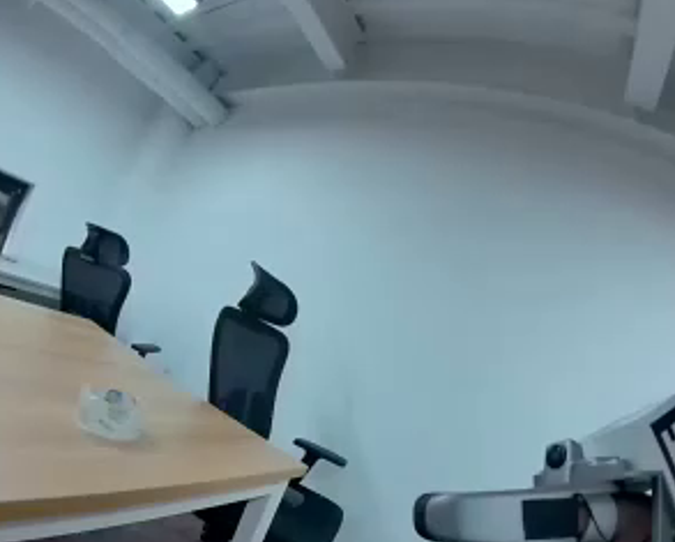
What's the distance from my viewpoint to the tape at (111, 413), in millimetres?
430 mm.

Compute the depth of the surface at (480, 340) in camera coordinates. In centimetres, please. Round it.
135 cm.

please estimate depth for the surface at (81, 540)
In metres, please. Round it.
0.85 m.

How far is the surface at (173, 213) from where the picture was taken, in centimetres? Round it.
252 cm.

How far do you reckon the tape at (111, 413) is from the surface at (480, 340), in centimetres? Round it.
130 cm.

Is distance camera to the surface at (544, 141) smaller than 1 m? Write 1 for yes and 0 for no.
0

